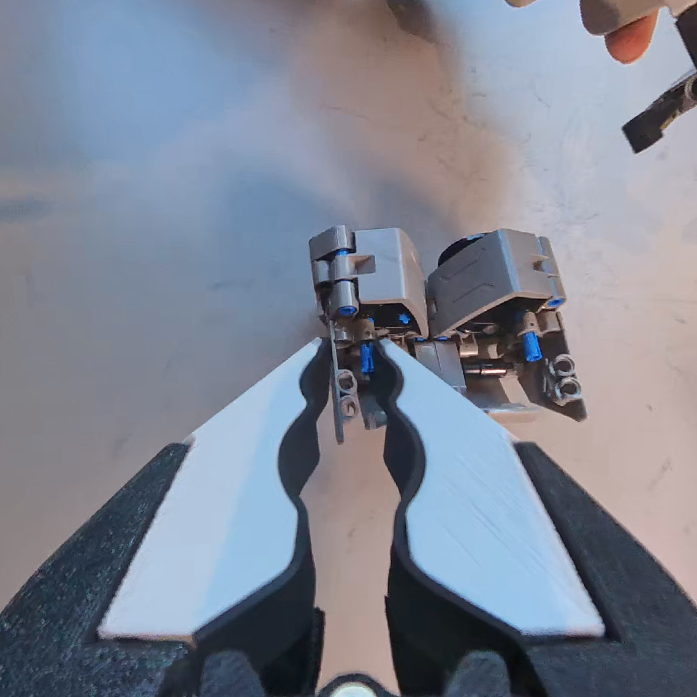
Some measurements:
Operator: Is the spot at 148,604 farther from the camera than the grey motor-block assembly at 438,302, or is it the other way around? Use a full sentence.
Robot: Looking at the spot at 148,604 and the grey motor-block assembly at 438,302, the one further back is the grey motor-block assembly at 438,302.
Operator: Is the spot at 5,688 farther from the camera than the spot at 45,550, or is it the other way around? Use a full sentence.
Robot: Looking at the spot at 5,688 and the spot at 45,550, the one further back is the spot at 45,550.
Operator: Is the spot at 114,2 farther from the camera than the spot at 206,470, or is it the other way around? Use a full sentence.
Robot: Looking at the spot at 114,2 and the spot at 206,470, the one further back is the spot at 114,2.
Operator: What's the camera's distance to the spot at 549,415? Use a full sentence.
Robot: The spot at 549,415 lies at roughly 19.3 cm from the camera.
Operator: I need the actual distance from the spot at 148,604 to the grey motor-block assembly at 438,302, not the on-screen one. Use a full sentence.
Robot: The 3D distance between the spot at 148,604 and the grey motor-block assembly at 438,302 comes to 11.8 cm.
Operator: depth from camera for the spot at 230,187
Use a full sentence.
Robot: The distance from the camera to the spot at 230,187 is 20.6 cm.
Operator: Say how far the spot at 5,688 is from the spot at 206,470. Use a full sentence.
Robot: distance from the spot at 5,688 to the spot at 206,470 is roughly 4.0 cm
